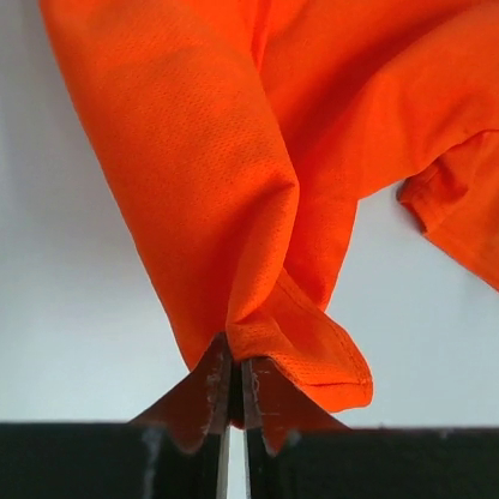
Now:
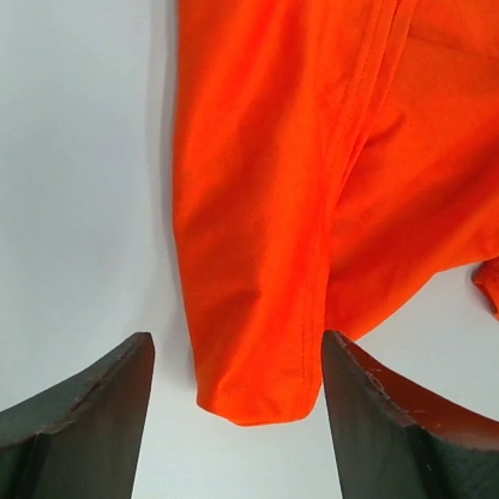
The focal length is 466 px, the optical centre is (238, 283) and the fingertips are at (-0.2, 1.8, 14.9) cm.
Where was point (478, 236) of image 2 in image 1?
[404, 145]
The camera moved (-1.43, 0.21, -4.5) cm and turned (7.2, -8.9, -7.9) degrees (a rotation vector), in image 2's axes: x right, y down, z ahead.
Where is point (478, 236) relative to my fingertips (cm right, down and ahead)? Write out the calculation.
Same point in image 1: (404, 145)
Lens distortion: small, but the parallax is too slight for a reliable depth
Estimated depth ≈ 29.8 cm
Right of the camera ≈ 15.5 cm
Down from the camera ≈ -3.0 cm
Offset = (right, down, depth) − fingertips = (15.5, -3.0, 29.8) − (-0.2, 1.8, 14.9) = (15.7, -4.8, 14.9) cm
Between the fingers? no
